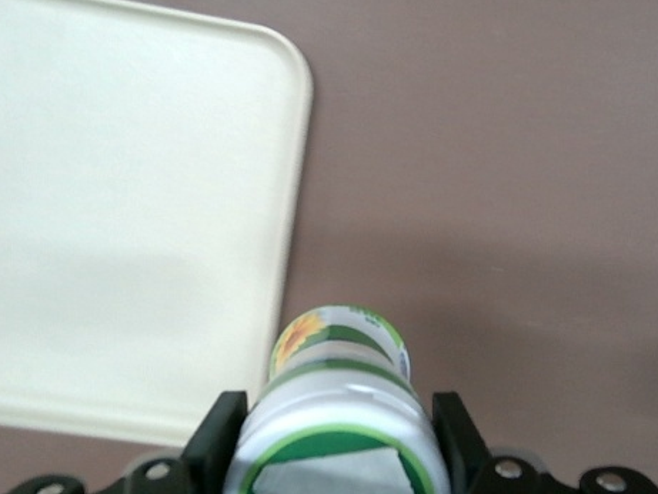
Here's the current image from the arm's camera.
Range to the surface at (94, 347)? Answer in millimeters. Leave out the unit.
369
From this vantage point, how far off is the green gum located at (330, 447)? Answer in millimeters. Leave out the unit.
123
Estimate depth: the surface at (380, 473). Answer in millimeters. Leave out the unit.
123
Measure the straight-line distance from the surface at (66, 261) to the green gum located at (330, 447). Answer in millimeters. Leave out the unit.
287
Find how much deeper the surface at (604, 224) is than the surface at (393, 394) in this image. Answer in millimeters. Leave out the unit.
213
